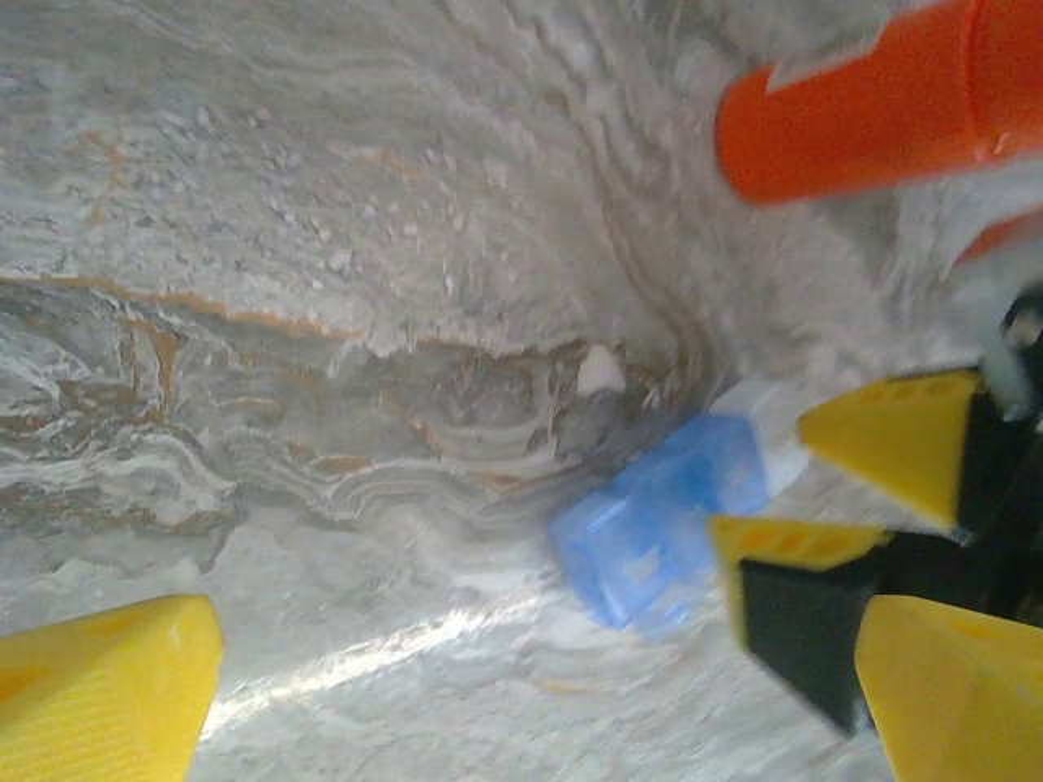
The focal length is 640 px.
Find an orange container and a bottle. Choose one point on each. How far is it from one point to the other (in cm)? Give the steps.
Orange container: at (939, 93), depth ≈ 18.0 cm
Bottle: at (636, 553), depth ≈ 20.8 cm
Gap across the image ≈ 16.0 cm
Depth gap = 20.8 - 18.0 = 2.8 cm
Total distance = sqrt(gap across the image^2 + depth gap^2) = sqrt(16.0^2 + 2.8^2) = 16.2 cm
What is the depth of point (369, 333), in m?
0.179
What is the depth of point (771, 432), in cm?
24.5
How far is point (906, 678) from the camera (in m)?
0.079
